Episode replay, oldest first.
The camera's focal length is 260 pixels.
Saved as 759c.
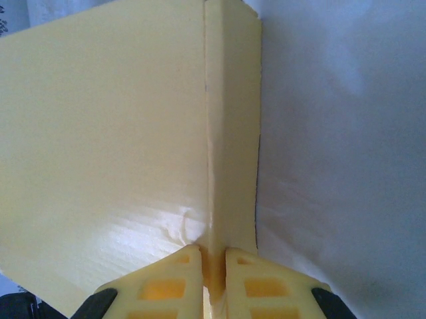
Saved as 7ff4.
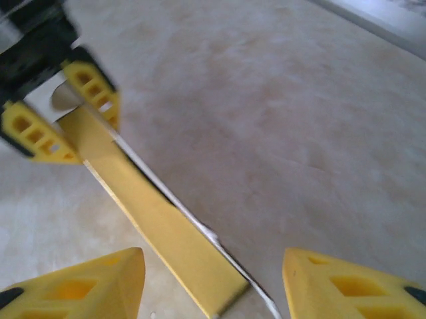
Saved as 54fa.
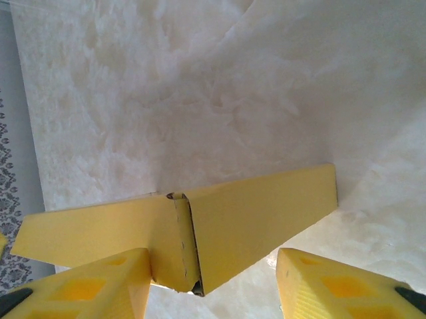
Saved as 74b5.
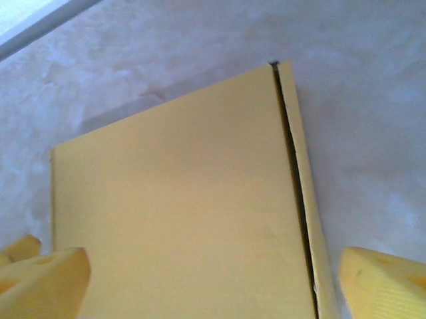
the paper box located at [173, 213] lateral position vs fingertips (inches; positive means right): -0.9
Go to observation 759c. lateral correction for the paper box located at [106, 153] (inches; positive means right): -1.8
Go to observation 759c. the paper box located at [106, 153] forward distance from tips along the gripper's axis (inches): 1.4
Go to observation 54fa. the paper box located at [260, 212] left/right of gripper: right
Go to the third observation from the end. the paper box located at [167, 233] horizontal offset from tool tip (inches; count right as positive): -1.1
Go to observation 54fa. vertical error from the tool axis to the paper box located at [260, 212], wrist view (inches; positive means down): -0.3
